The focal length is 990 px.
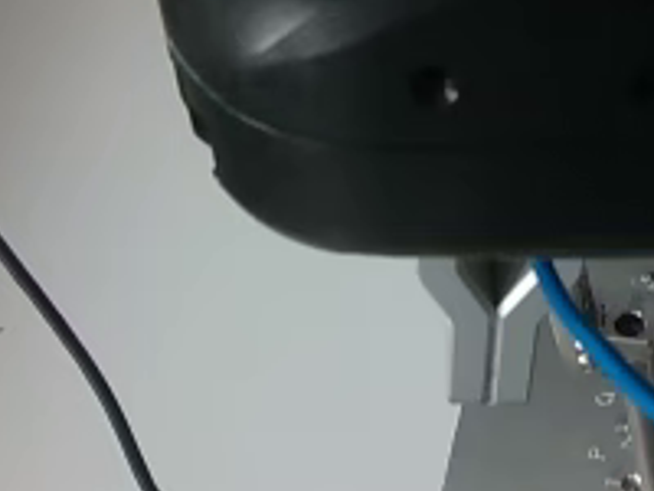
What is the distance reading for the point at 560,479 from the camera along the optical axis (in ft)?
1.030

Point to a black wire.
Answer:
[50, 315]

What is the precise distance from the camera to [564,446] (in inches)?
12.60

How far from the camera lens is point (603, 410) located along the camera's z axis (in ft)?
1.056

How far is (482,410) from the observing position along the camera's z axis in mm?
337

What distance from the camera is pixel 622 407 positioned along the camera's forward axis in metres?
0.320

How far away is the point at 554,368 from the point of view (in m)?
0.338
